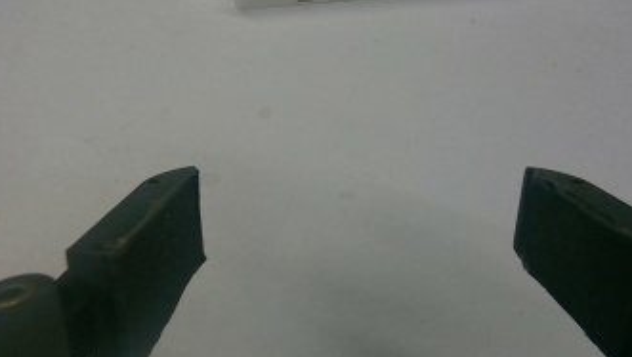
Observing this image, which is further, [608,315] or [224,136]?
[224,136]

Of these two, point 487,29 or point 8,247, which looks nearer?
point 8,247

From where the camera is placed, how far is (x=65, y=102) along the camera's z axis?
7.99 inches

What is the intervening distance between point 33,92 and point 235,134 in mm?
108

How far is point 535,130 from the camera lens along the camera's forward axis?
193 mm

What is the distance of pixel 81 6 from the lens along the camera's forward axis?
0.244 meters

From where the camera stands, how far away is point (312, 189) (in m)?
0.176

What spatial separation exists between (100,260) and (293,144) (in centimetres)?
13.0

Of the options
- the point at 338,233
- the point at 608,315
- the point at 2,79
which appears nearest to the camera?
the point at 608,315

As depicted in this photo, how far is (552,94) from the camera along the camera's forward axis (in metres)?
0.205

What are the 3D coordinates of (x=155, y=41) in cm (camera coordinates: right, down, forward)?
(-8.9, -7.6, 22.7)

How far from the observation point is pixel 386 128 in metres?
0.193

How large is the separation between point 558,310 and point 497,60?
0.432 feet

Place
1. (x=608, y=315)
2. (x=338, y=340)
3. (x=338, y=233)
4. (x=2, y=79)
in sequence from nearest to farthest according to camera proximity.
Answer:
(x=608, y=315), (x=338, y=340), (x=338, y=233), (x=2, y=79)

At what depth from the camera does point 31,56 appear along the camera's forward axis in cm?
22.1

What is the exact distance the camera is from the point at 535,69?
8.45 inches

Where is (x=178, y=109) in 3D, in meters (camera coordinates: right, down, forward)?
(-0.066, -0.033, 0.200)

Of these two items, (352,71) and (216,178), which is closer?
(216,178)

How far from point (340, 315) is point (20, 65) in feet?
0.685

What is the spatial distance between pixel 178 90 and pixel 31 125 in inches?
2.72

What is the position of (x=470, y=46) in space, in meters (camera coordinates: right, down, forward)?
(0.085, -0.073, 0.224)

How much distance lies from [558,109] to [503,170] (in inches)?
2.03

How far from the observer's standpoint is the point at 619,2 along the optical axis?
0.246 metres
